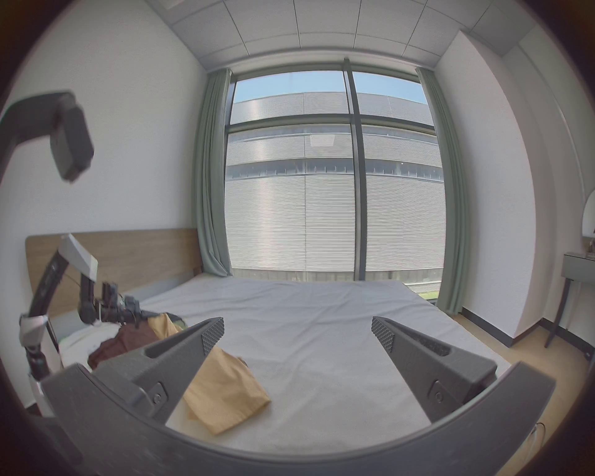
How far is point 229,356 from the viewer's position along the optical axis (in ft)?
1.491

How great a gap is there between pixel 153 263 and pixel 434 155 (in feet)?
9.246

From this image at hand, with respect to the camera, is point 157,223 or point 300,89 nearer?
point 157,223

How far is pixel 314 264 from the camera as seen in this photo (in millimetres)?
1571

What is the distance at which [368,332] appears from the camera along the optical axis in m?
0.656

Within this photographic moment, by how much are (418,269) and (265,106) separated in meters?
2.434

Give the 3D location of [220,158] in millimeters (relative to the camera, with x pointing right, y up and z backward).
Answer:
(-773, 803, -1427)

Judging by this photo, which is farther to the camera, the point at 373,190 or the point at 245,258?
the point at 245,258

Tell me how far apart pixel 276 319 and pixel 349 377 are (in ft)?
1.578

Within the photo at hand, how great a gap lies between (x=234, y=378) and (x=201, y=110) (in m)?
2.415

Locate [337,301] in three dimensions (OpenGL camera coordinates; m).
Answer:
(0.270, -0.419, -1.005)

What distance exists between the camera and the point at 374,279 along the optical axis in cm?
142.1

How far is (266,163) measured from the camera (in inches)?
61.06

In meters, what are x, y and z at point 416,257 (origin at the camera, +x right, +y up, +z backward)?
(1.188, -0.189, -1.361)

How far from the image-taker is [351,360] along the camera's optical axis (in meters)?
0.490

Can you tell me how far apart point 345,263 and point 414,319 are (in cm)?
90.4

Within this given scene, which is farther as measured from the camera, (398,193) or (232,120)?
(232,120)

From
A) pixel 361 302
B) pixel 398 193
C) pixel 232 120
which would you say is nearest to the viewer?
pixel 361 302

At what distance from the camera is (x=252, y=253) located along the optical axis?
159.0 cm

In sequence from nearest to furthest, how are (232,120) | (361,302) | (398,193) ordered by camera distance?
(361,302) → (398,193) → (232,120)

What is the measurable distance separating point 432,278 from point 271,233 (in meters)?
1.737

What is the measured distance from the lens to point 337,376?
423mm

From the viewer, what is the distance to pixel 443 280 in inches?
48.18
